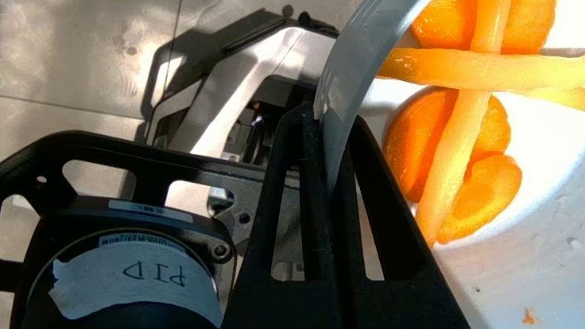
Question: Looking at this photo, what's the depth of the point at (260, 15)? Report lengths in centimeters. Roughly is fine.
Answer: 108 centimeters

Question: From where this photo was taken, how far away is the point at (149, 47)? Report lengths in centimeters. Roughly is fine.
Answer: 105 centimeters

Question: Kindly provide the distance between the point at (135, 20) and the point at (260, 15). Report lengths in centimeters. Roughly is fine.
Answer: 26 centimeters

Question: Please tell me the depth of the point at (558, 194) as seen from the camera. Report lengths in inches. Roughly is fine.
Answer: 9 inches

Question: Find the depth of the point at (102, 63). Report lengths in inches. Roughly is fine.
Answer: 41 inches

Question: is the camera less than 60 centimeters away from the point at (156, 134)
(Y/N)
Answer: N

